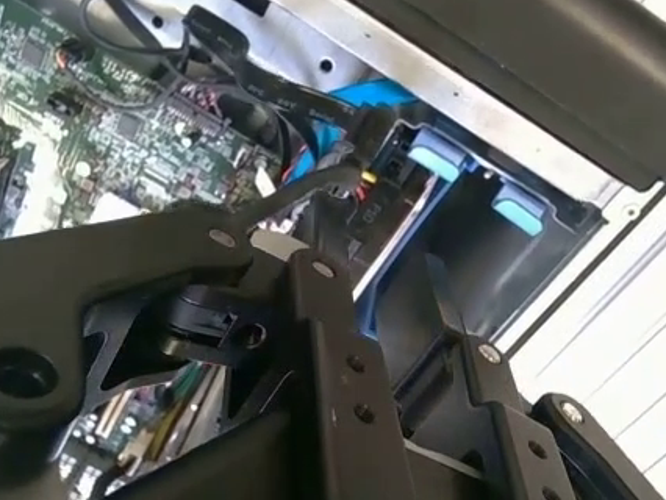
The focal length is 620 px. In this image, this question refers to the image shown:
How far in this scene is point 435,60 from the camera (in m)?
0.165

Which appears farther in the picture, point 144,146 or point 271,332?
point 144,146

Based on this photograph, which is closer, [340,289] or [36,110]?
[340,289]

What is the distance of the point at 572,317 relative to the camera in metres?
0.380

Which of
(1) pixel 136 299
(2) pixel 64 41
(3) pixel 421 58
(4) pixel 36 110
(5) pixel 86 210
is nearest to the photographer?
(1) pixel 136 299

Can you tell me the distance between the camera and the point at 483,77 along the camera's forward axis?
0.165 m

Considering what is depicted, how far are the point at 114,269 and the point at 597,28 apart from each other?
5.25 inches

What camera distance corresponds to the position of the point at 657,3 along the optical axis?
29.0 centimetres

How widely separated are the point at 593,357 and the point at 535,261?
210 mm

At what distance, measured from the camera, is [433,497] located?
0.088 m

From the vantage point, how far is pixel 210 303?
0.373 ft

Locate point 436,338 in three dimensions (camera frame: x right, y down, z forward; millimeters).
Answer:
(23, 20, 136)

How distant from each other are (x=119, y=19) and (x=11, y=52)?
6.2cm

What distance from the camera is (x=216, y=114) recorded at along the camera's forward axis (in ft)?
1.094

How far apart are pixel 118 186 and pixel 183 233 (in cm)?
27.0

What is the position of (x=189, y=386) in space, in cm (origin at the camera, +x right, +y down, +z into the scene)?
(-8.5, 8.2, 36.9)

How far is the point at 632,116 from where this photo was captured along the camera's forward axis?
0.536ft

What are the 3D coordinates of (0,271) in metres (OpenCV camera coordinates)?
(-0.044, 0.003, 0.083)

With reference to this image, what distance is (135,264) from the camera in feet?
0.323

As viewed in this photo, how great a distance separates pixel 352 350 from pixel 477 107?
9.5 centimetres

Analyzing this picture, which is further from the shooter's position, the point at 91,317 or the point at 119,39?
the point at 119,39

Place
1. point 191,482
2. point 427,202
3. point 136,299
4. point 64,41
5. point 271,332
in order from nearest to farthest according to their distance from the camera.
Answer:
point 191,482
point 136,299
point 271,332
point 427,202
point 64,41

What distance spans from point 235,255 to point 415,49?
0.082m
